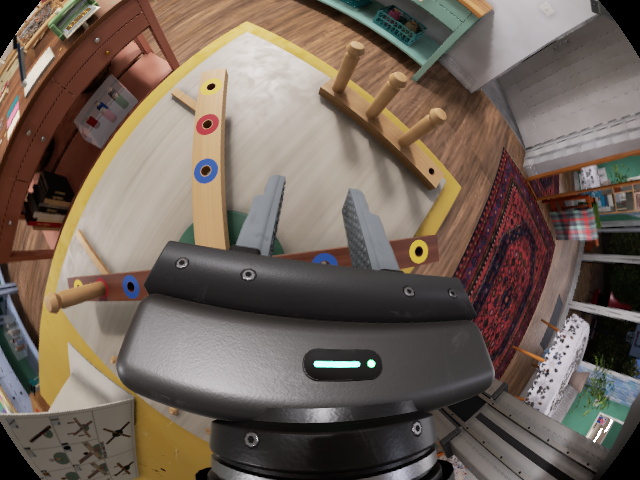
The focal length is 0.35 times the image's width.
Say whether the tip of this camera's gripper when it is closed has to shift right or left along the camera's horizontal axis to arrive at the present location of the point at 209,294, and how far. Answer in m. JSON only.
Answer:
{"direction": "left", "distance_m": 0.025}

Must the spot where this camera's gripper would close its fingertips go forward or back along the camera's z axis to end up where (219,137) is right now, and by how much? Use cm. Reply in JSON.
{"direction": "forward", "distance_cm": 4.8}

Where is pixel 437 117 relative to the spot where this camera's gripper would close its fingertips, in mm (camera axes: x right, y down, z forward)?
(130, -101, 41)

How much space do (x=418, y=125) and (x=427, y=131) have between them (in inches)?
0.52

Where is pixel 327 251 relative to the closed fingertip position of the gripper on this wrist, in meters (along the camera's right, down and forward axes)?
(0.011, 0.043, 0.067)

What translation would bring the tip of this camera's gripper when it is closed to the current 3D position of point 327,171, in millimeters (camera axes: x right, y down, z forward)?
(13, -57, 129)

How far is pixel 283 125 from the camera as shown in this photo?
0.880 feet

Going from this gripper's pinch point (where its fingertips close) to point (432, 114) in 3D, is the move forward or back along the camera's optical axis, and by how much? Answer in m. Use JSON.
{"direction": "forward", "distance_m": 0.044}

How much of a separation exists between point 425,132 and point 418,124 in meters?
0.013

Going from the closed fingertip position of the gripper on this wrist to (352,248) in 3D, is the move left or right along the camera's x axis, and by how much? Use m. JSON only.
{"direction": "right", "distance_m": 0.021}

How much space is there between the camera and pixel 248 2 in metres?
1.039

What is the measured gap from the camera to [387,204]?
0.293m

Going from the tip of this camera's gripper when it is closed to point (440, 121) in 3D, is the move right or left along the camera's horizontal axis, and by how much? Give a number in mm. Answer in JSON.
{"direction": "right", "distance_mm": 135}

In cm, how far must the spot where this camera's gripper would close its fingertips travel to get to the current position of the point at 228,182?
16.0

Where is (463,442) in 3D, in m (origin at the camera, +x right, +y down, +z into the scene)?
(0.305, 0.431, 0.256)

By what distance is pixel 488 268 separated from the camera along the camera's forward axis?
1.370 metres

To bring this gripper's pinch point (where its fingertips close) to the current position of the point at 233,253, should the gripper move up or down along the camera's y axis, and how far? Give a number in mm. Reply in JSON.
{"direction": "down", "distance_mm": 36}

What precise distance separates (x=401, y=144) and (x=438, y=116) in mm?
85

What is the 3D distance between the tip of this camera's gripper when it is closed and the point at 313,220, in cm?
12.6

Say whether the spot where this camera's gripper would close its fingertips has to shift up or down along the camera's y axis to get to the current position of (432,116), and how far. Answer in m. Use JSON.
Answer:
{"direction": "up", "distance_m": 0.103}
